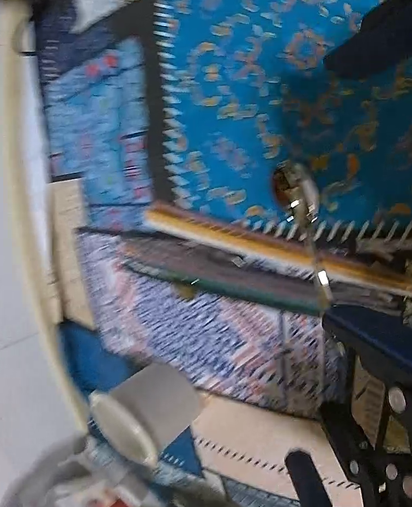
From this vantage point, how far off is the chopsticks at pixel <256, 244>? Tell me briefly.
Roughly 258 millimeters.

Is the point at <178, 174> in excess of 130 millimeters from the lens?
yes

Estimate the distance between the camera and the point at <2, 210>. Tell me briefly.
Approximately 422 millimeters.

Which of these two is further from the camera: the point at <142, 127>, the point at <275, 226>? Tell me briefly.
The point at <142, 127>, by depth.

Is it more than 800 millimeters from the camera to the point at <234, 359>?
no

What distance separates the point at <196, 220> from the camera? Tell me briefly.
The point at <196, 220> sits about 285 millimeters away.

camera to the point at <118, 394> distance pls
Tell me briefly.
Somewhere near 318 millimeters.

